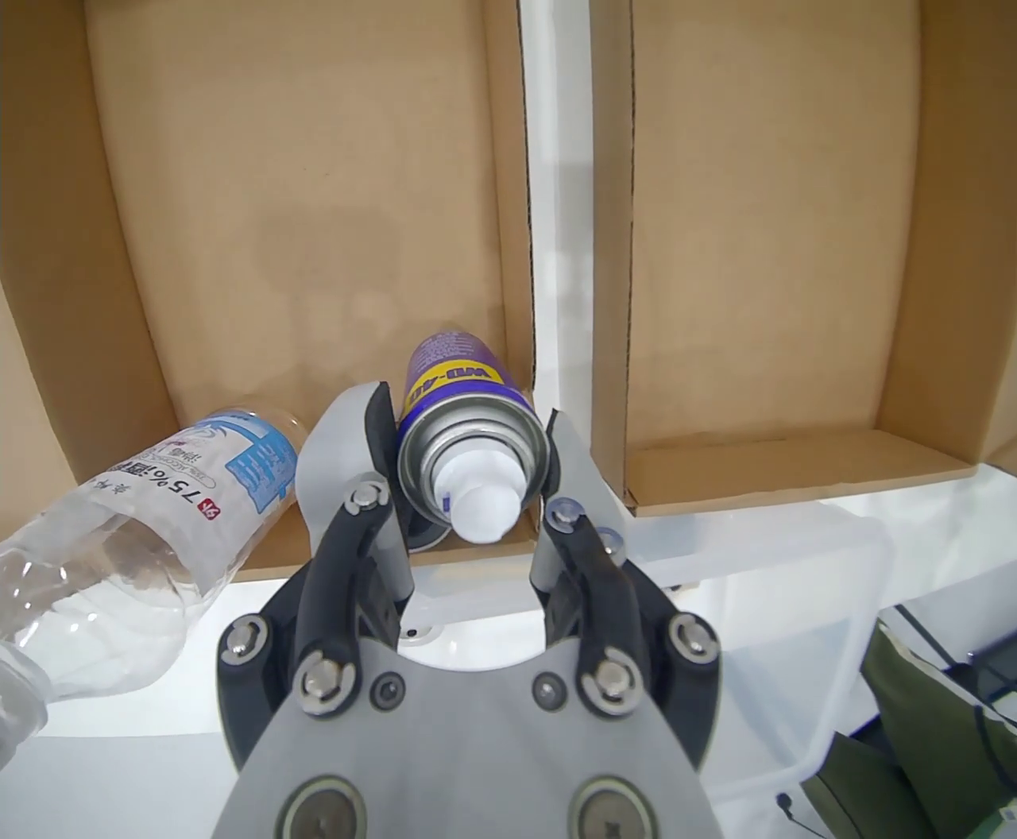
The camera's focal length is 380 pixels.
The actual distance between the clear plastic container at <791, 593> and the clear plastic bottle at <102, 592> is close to 13.3 in.
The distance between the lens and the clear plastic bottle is 3.9 in.
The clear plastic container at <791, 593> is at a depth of 9.1 in.
